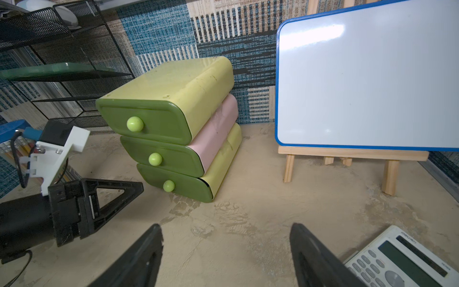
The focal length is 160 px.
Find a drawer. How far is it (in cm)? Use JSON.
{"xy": [161, 108], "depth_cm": 23.2}
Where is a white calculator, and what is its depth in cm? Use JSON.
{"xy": [394, 262], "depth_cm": 22.4}
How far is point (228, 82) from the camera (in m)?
0.35
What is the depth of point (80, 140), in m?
0.24
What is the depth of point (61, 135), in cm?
23.3
